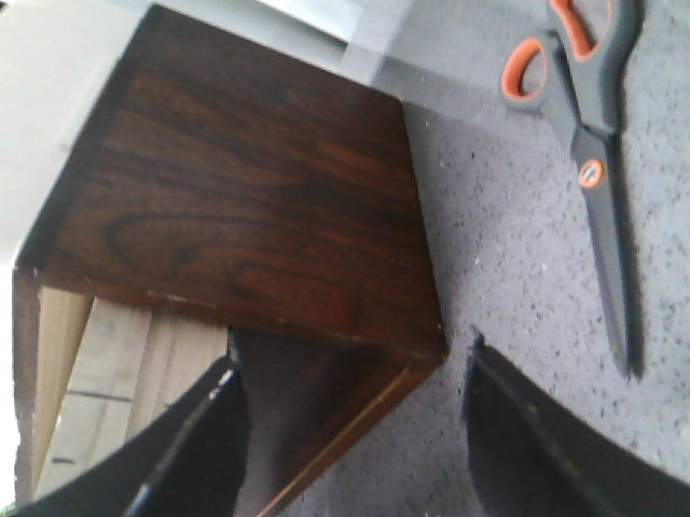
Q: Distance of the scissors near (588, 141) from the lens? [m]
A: 0.206 meters
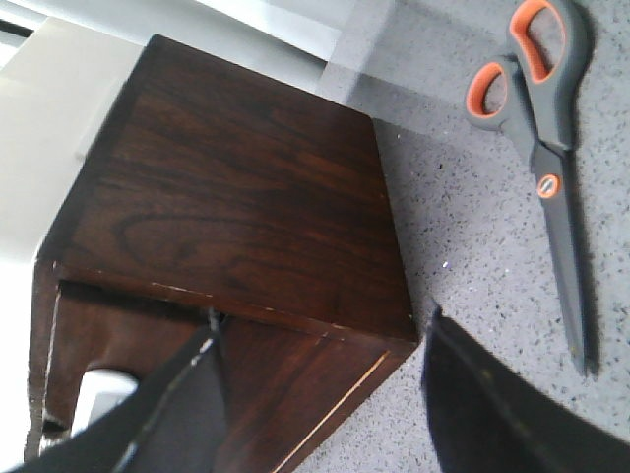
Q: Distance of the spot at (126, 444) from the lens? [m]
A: 0.070 meters
